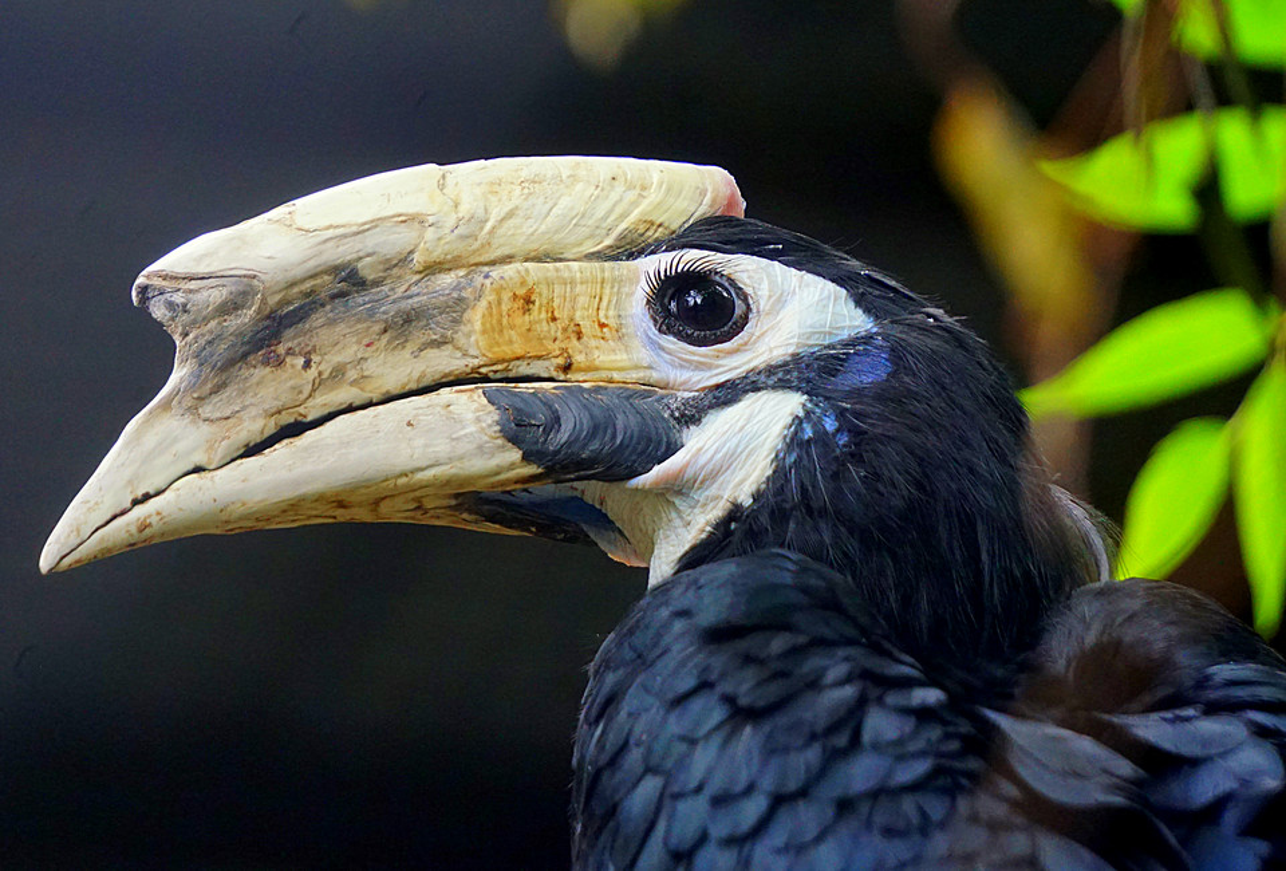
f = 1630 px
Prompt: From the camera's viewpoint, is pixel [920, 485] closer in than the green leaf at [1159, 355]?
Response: no

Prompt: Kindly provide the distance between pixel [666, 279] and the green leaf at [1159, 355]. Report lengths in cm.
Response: approx 16.2 cm

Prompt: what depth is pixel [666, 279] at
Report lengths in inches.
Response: 18.6 in from the camera.

